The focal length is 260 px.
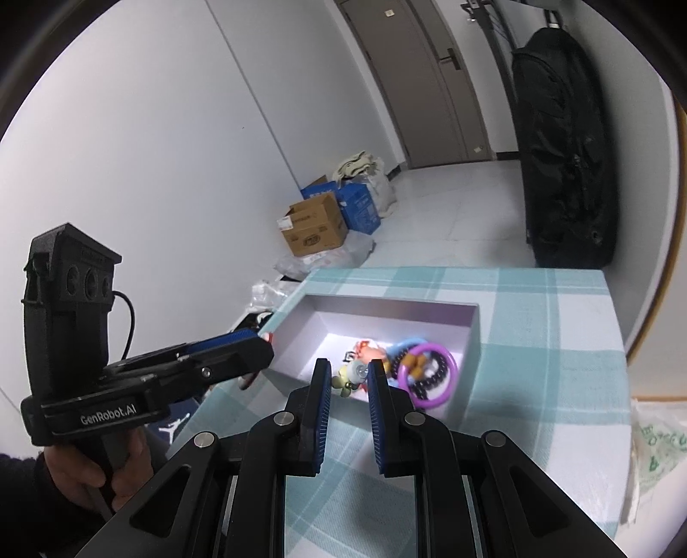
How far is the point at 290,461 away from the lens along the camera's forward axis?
0.210 ft

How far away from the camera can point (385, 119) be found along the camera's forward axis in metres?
2.04

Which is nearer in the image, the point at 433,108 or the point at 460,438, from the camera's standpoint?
the point at 460,438

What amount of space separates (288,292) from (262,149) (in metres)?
0.75

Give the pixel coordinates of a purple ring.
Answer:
(427,372)

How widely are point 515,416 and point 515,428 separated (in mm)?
11

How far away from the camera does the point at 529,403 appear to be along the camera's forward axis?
15.8cm

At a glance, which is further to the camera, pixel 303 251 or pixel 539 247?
pixel 303 251

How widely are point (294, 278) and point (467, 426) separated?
1.15 meters

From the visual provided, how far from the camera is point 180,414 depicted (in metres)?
0.72

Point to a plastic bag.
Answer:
(657,447)

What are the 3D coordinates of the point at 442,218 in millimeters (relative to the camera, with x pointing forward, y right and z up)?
(1344, 508, 438)

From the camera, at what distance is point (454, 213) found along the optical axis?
4.374 feet

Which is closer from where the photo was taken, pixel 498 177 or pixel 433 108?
pixel 498 177

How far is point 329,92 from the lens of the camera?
1.46 m

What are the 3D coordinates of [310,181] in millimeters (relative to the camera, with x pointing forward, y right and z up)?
(1433, -230, 683)

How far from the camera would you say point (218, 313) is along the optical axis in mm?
1057

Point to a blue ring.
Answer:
[410,342]

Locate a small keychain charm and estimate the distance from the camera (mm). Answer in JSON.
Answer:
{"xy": [349, 378], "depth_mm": 118}

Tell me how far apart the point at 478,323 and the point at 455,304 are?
23 millimetres

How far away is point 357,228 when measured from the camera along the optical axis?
136.1 centimetres
